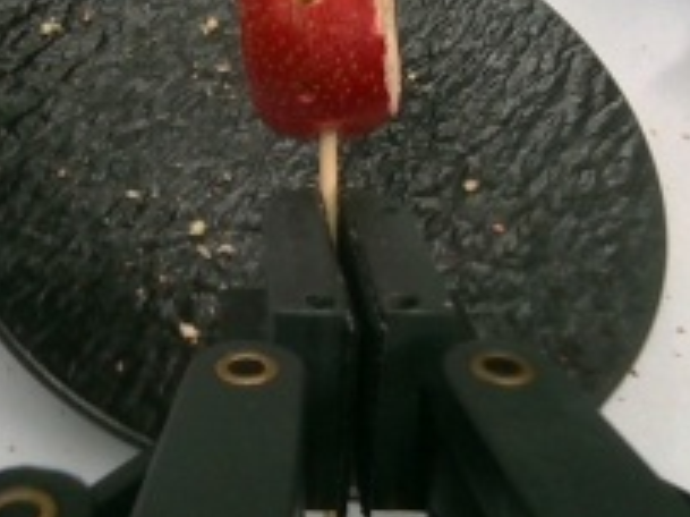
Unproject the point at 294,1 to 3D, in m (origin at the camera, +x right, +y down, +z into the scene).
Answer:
(-0.006, -0.032, 0.090)

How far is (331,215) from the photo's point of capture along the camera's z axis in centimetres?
10.5

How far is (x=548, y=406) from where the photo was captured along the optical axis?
0.07 m

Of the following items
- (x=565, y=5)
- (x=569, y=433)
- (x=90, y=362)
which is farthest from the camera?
(x=565, y=5)

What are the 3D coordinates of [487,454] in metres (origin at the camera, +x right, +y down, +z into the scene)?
(0.012, 0.016, 0.065)

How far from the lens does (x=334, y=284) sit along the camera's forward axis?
3.36 inches

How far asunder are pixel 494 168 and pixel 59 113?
131 millimetres

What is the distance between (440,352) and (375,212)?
0.03 metres

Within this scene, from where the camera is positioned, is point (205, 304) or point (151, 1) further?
point (151, 1)

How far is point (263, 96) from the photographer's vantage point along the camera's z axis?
0.316 feet

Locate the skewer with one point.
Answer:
[328, 164]

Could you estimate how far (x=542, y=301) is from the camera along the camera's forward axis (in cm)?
20.9

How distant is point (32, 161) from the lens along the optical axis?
18.6 cm

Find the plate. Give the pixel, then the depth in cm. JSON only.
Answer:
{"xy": [45, 175], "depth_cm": 18.6}

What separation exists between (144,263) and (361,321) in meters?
0.11

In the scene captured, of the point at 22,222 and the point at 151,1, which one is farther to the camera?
the point at 151,1

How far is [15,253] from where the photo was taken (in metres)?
0.17

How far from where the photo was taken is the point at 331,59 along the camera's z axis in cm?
9.1

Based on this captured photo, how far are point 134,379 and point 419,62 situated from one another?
14.6 centimetres
